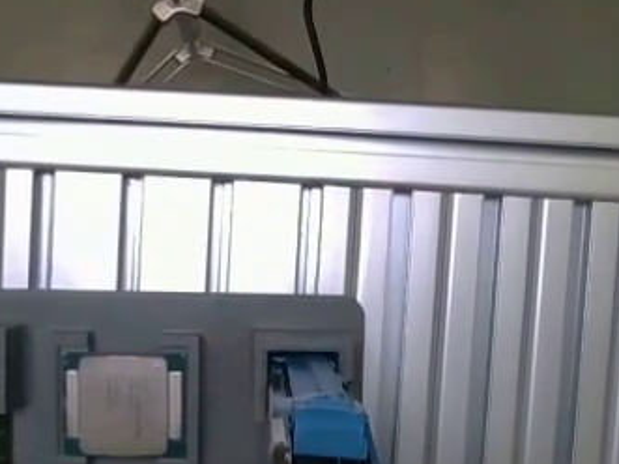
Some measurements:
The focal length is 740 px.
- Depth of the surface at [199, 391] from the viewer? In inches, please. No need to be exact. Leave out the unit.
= 12
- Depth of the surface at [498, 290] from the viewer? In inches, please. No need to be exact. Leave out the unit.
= 13
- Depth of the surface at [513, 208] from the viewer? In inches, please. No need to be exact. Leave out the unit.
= 13
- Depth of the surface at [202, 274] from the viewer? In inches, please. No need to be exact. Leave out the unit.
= 13
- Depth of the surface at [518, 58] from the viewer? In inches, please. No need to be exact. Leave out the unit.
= 46
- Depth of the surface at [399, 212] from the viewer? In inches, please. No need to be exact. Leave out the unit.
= 13
